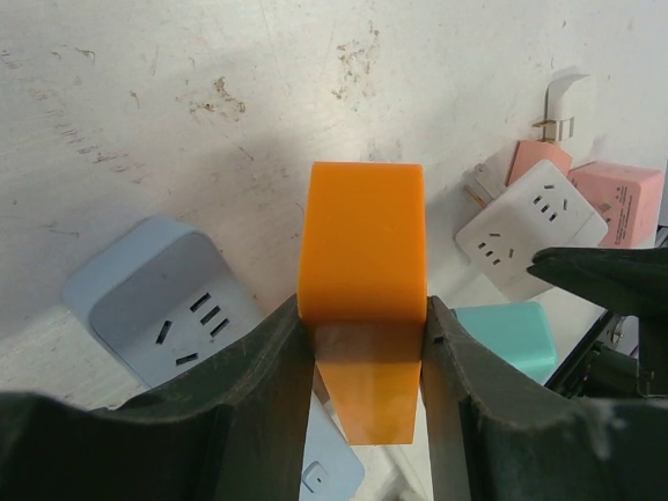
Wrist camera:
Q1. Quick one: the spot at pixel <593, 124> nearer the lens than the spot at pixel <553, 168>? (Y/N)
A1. N

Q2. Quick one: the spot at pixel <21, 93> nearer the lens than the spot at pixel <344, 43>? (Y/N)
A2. Y

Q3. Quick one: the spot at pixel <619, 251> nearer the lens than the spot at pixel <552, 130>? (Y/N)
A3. Y

